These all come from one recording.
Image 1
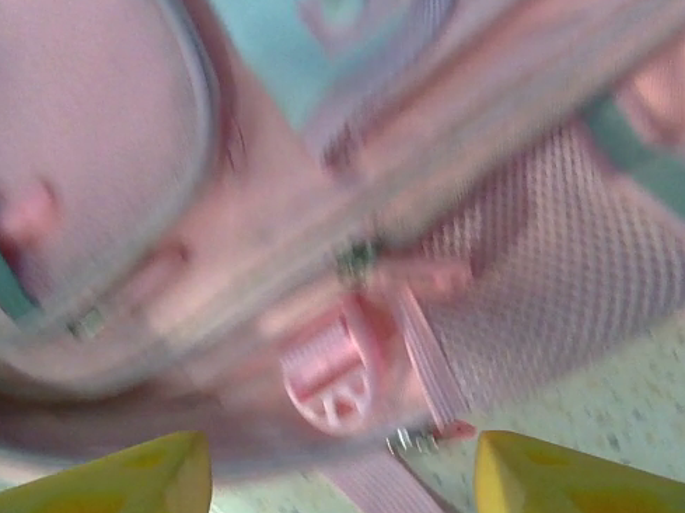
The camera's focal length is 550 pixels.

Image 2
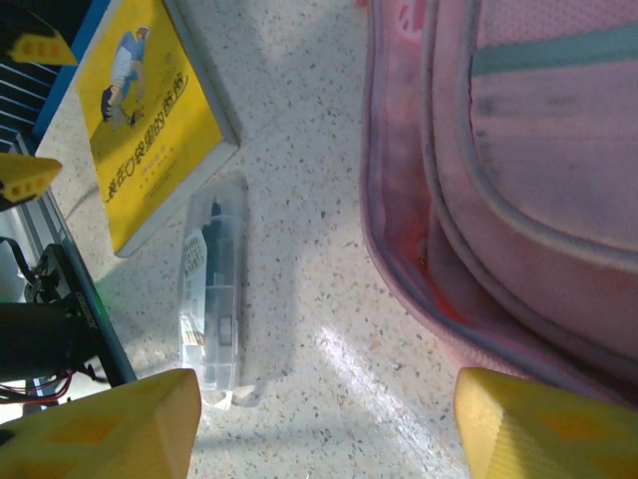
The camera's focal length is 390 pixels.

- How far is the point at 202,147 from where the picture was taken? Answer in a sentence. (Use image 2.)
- The point at 202,147 is at a depth of 26.6 centimeters.
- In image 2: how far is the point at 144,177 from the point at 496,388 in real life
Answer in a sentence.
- In the real scene, the point at 496,388 and the point at 144,177 are separated by 29.6 centimeters, point to point.
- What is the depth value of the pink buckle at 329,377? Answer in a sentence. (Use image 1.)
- The scene depth at the pink buckle at 329,377 is 16.8 centimeters.
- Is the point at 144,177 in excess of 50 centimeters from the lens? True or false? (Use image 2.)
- False.
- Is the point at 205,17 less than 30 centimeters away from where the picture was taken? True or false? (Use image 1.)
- True.
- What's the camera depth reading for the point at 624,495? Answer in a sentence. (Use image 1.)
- The range from the camera to the point at 624,495 is 7.1 centimeters.
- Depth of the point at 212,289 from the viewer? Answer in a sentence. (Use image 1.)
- The image puts the point at 212,289 at a depth of 17.3 centimeters.
